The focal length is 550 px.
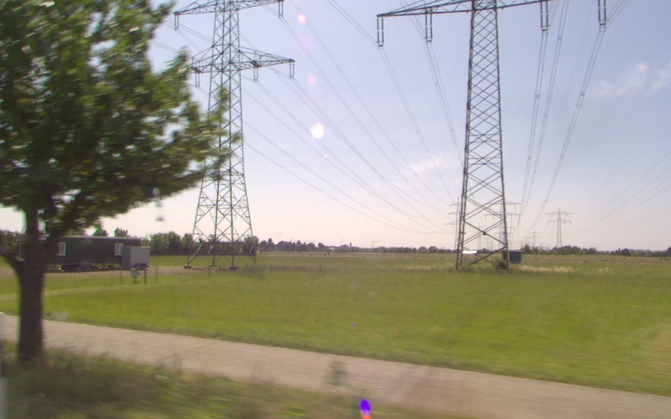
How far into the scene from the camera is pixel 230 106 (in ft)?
27.2

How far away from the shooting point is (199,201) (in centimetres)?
6334

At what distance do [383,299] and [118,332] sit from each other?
11.8 metres

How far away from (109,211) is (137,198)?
53 cm

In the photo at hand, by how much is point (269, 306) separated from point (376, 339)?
26.3 ft

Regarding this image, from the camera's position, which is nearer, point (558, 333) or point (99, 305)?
point (558, 333)

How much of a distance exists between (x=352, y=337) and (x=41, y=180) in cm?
873

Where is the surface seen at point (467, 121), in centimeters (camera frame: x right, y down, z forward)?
(1310, -841, 5484)

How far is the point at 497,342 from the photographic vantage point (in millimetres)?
13552

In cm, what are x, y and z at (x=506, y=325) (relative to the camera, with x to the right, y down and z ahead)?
(484, 316, 1535)

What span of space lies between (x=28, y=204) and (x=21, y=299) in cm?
204

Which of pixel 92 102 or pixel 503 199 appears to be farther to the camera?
pixel 503 199

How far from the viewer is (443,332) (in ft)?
49.4

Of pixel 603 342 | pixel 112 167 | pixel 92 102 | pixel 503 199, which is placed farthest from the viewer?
pixel 503 199

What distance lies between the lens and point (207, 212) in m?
62.9

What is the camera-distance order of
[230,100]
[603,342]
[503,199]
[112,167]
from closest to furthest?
[112,167], [230,100], [603,342], [503,199]

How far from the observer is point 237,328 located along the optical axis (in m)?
15.8

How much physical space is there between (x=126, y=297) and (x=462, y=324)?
1527 centimetres

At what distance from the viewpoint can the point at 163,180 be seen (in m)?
8.48

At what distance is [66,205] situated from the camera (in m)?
8.80

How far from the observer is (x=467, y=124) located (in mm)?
54836

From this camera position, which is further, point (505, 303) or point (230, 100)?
point (505, 303)

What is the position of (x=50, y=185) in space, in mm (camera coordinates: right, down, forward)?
(-4232, -337, 8110)
